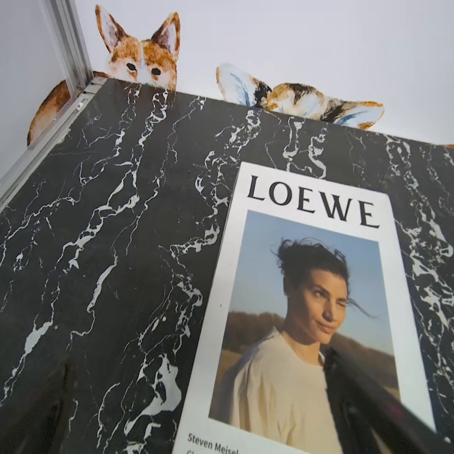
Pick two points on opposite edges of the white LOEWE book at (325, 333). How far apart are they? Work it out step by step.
Actual span ≈ 20.5 cm
Endpoints: (207, 307), (421, 355)
Span in pixels = √((421 − 207)² + (355 − 307)²) = 219 px
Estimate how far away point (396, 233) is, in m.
0.311
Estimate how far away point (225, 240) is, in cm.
28.9
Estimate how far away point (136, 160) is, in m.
0.351
